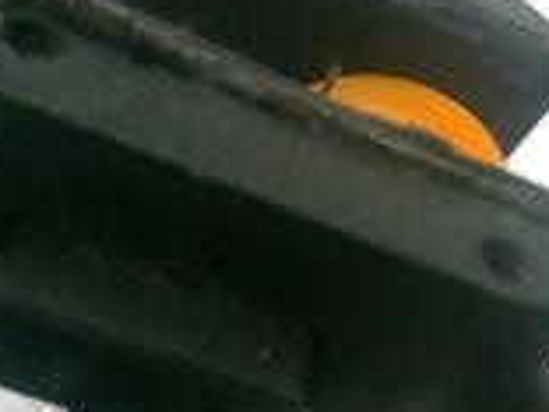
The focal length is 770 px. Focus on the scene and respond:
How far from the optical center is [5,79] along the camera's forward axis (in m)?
0.034

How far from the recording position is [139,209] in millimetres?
37

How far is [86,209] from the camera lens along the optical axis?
1.45 inches

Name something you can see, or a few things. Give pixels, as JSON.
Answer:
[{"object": "cap", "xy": [424, 114]}]

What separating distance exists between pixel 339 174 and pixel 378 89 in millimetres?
24

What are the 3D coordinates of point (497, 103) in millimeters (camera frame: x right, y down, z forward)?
(18, -8, 62)

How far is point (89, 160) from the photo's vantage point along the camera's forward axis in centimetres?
3.5

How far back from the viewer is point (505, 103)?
6.2cm

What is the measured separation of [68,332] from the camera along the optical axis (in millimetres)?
37

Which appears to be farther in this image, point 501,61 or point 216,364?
point 501,61

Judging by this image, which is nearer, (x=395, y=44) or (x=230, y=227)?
(x=230, y=227)

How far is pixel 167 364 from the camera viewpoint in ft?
0.124

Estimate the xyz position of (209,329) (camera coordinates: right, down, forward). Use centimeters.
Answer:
(-0.3, 0.6, 3.9)

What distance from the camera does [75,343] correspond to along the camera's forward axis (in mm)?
38
